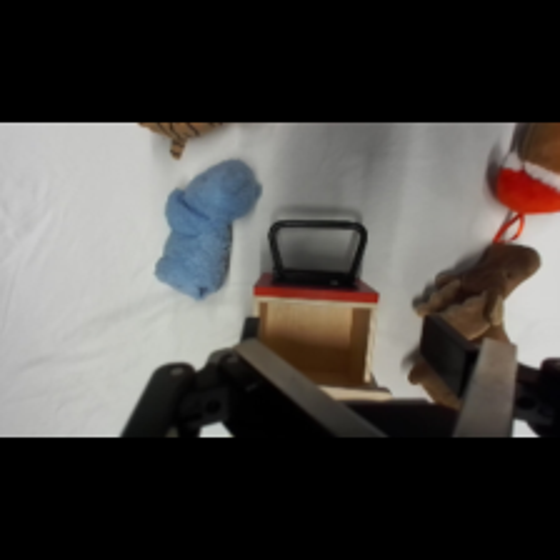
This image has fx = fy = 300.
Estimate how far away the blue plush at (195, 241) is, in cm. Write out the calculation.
True span ≈ 13.5 cm
Edges: (176, 287), (229, 161)
Apparent span = √((229 − 176)² + (287 − 161)²) = 137 px
Distance from the camera = focal length × true span / apparent span = 300 × 13.5 / 137 = 29.6 cm
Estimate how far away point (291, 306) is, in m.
0.36
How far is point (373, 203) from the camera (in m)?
0.34
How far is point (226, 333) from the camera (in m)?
0.40
